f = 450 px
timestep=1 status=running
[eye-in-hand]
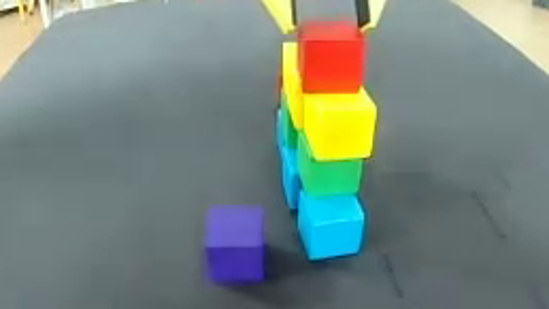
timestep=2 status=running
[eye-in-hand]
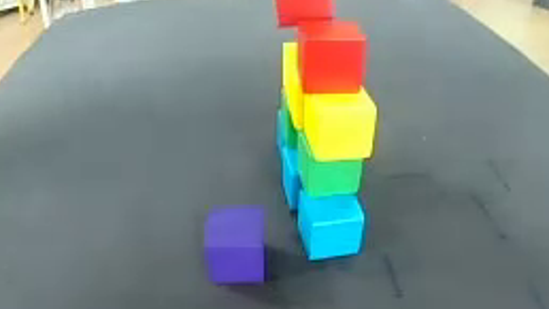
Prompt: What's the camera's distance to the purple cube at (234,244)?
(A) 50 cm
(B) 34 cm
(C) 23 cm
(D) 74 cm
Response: (C) 23 cm

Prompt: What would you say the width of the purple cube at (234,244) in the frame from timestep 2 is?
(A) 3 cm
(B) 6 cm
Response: (A) 3 cm

